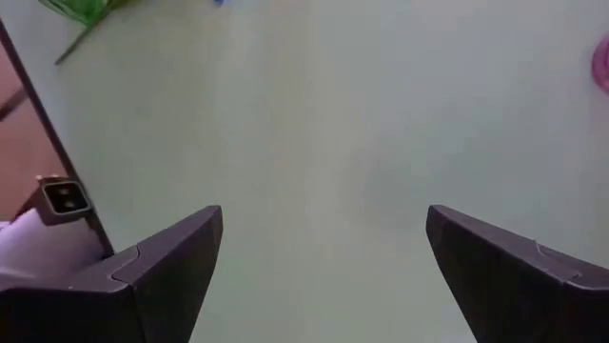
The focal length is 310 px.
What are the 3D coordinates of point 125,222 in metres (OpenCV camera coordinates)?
(-0.228, 0.070, 0.393)

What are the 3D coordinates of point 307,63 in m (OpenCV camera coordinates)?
(0.005, -0.109, 0.322)

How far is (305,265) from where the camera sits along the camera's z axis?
1.067 ft

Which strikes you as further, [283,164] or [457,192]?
[283,164]

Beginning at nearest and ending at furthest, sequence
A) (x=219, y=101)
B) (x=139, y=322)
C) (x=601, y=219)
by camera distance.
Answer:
(x=139, y=322) → (x=601, y=219) → (x=219, y=101)

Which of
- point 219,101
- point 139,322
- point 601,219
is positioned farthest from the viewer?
point 219,101

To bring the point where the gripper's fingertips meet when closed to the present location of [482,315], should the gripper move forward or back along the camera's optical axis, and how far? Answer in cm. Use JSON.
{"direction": "back", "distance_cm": 3.0}

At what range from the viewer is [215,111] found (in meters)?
0.352

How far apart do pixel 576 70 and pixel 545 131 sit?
2.16 inches

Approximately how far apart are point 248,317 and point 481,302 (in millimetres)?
316

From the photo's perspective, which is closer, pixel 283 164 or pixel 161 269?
pixel 161 269

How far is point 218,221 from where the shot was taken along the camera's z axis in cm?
10.3

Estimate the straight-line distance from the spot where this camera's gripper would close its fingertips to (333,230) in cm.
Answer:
21.3

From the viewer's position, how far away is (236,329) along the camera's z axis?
1.149 feet

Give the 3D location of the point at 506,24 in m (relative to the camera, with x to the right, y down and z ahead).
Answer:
(0.181, -0.128, 0.271)

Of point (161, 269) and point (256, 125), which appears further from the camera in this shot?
point (256, 125)

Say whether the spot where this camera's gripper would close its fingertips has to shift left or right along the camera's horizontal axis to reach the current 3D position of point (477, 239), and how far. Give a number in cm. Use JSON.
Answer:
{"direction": "right", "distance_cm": 3.5}

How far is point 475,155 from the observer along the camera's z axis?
27.9cm

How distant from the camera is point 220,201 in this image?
1.159 feet

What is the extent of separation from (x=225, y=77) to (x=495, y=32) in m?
0.271

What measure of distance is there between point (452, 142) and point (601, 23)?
0.483 ft

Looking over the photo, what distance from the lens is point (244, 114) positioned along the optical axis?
343 millimetres

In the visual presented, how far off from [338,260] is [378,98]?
0.168 metres

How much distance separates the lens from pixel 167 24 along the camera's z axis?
0.367 m

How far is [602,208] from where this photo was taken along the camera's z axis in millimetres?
252

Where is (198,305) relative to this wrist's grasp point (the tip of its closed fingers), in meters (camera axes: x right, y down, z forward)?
(-0.040, 0.021, -0.022)

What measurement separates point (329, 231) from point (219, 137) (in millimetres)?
162
